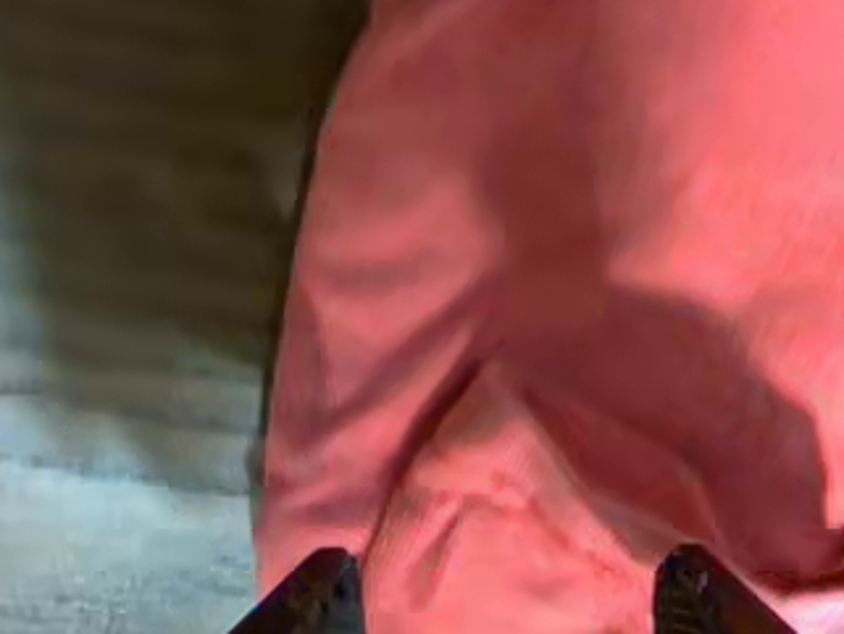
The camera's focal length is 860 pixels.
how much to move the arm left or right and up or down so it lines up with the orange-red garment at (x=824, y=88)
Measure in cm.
4.3 cm to the right, 4.6 cm up
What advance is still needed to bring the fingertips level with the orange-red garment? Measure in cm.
4.3 cm
